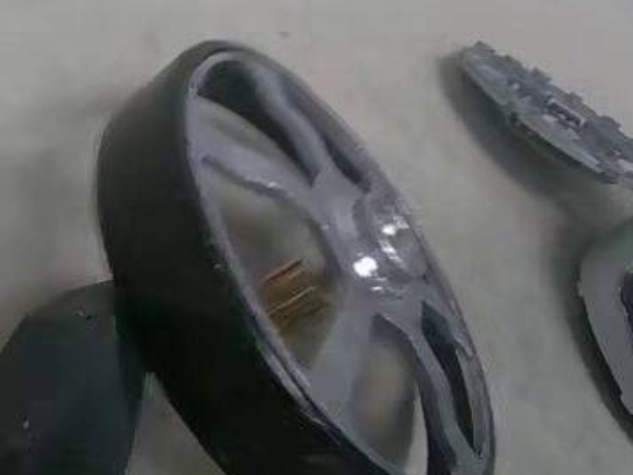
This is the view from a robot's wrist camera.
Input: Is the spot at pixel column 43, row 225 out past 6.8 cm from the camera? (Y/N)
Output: Y.
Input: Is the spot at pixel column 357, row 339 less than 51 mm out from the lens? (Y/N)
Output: N.
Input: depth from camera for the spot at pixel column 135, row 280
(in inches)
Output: 3.5
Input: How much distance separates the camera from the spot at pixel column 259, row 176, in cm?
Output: 12.2
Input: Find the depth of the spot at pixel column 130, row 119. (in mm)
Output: 100
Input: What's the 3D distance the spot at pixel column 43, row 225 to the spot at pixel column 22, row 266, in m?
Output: 0.008
